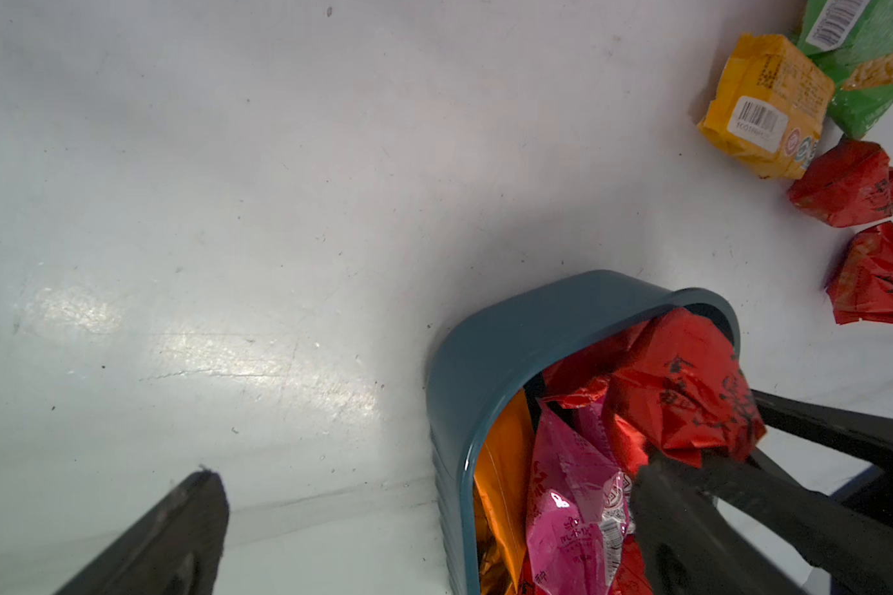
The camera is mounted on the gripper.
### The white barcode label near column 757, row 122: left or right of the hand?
Right.

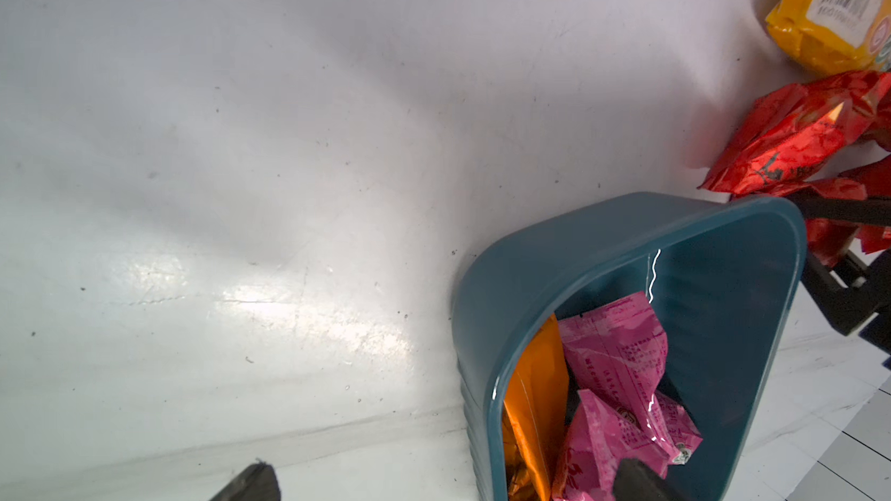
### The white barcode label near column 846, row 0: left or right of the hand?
Right.

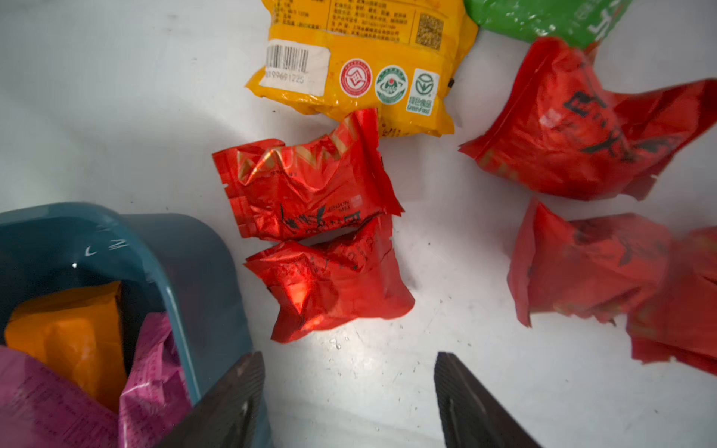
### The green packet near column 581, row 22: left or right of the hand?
Right.

